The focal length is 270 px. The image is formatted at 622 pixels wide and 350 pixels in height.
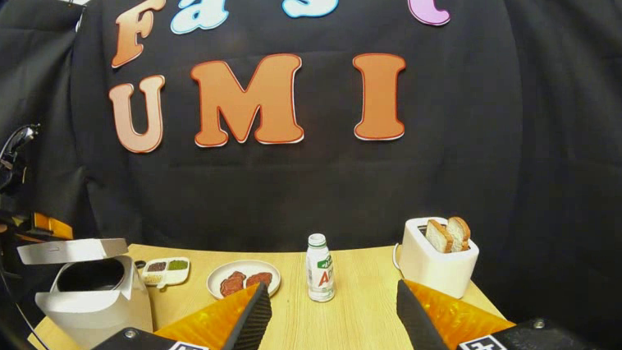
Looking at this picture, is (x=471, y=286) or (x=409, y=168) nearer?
(x=471, y=286)

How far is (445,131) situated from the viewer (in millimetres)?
757

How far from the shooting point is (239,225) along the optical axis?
89.4 centimetres

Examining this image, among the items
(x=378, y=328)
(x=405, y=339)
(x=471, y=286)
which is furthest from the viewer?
(x=471, y=286)

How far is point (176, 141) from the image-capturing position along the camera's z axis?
2.669 ft

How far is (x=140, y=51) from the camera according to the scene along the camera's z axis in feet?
2.343

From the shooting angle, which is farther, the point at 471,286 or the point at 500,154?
the point at 500,154

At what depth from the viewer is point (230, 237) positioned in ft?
2.992

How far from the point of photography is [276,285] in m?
0.583

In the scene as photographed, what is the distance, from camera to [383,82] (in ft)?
2.375

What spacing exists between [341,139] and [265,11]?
53.7 centimetres

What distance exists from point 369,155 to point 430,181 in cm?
23.7

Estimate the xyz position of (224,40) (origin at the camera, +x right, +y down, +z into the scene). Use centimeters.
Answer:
(-28.7, -48.7, 70.5)

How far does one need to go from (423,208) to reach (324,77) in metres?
0.595

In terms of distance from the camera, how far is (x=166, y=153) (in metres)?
0.828

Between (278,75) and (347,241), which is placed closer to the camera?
(278,75)

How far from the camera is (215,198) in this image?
0.868m

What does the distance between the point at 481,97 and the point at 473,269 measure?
2.090 ft

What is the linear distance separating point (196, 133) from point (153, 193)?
344 mm

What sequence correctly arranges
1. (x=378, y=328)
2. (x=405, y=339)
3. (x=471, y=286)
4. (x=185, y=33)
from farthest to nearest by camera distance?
(x=185, y=33) → (x=471, y=286) → (x=378, y=328) → (x=405, y=339)

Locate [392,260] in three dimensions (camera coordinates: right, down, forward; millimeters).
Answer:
(227, 273, 674)

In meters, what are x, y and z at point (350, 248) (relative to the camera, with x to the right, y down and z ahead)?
(0.142, 0.304, 0.907)

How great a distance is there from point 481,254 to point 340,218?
0.625 meters
